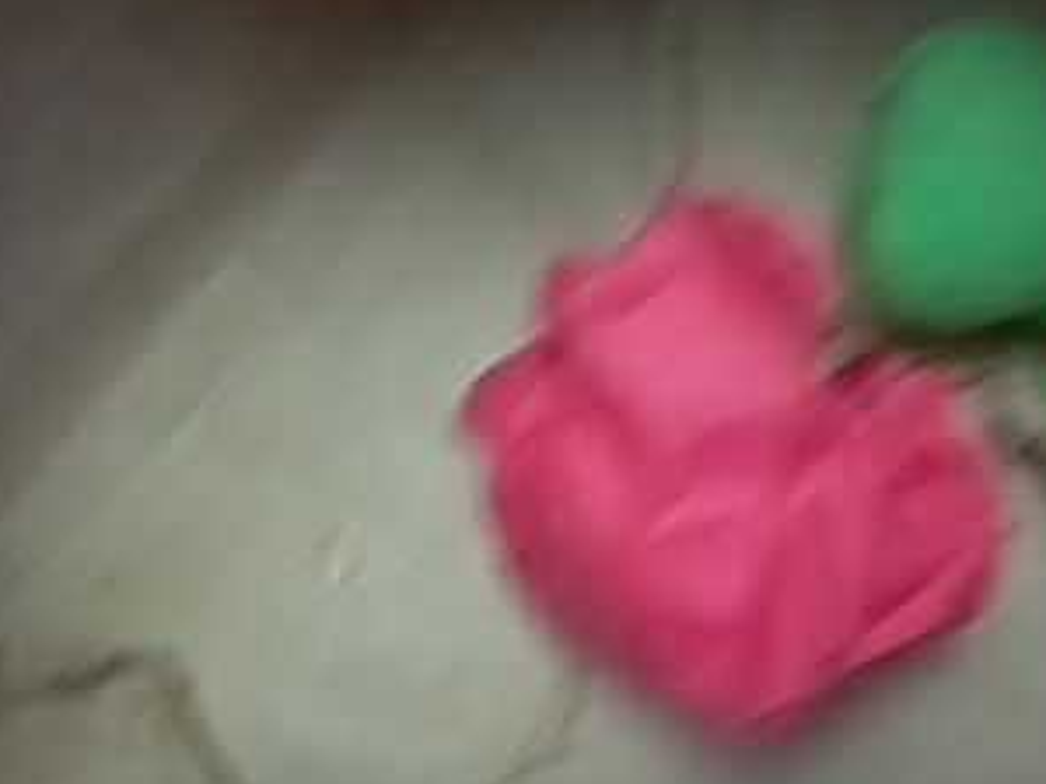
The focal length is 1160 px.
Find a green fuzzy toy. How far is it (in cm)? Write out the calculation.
Pixel: (998, 169)
Edge pixels: (963, 330), (1030, 30)
Size in the image = sqrt((1030 - 963)**2 + (330 - 30)**2) = 307 px
True size ~ 3.4 cm
Depth = focal length * true size / size in the image = 1160 * 3.4 / 307 = 12.8 cm
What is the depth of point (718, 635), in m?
0.11
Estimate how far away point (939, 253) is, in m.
0.13
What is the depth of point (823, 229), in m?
0.15
